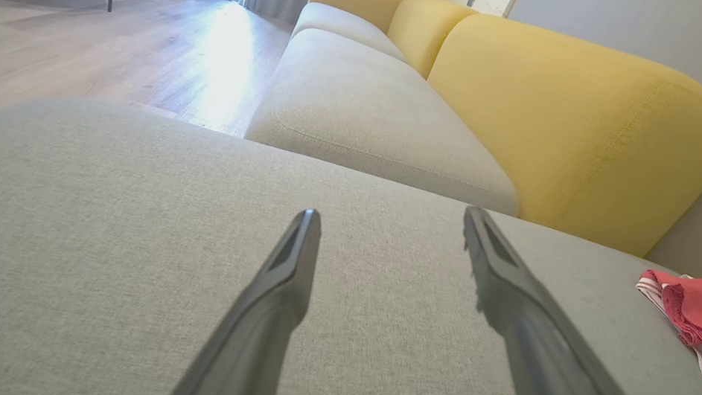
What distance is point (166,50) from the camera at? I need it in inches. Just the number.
66.4
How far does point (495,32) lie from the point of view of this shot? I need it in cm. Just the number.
115.6
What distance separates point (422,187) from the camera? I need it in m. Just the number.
0.675
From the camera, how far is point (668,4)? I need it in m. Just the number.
0.863
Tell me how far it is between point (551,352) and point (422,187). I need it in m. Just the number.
0.624
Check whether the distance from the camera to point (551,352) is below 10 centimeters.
yes
